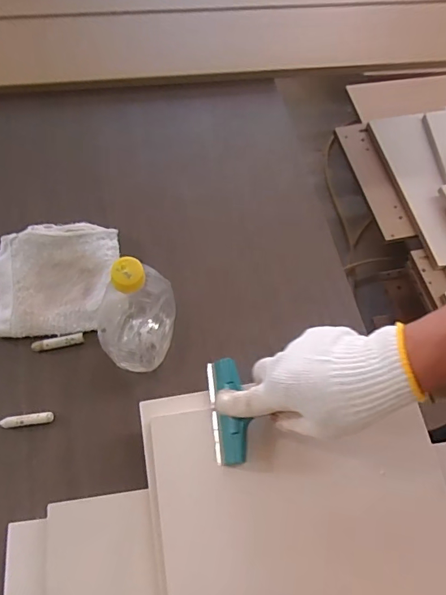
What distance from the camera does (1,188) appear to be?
64.7 cm

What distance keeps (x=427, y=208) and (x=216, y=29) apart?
23.27 inches

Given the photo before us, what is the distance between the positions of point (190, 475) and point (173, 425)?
4.9 centimetres

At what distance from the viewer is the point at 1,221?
0.634m

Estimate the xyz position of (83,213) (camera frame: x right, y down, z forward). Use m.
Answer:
(-0.194, -0.117, 0.630)

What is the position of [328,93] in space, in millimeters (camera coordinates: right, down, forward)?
(356, -691, 1551)

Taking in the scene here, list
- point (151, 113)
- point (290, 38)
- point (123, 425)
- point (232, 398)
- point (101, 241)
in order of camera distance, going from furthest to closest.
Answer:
point (290, 38) > point (151, 113) > point (101, 241) > point (123, 425) > point (232, 398)

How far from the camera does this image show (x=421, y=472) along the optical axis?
444 mm

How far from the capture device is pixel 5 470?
499 mm

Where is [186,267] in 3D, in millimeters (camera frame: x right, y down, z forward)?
(-50, -41, 624)

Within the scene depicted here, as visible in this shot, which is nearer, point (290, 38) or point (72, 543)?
point (72, 543)

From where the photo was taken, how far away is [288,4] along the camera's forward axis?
34.06 inches

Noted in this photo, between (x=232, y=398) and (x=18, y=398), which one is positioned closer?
(x=232, y=398)

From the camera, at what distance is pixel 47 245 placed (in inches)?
23.95

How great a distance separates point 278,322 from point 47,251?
32.8 centimetres

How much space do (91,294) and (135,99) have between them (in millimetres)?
356

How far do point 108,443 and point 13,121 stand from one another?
1.663 ft

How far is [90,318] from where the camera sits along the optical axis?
57.9 cm

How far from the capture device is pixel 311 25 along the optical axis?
921 millimetres

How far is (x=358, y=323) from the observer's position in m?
0.598

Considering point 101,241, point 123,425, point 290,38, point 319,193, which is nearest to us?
point 123,425

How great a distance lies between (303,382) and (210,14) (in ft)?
2.576

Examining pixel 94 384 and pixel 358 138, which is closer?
pixel 94 384
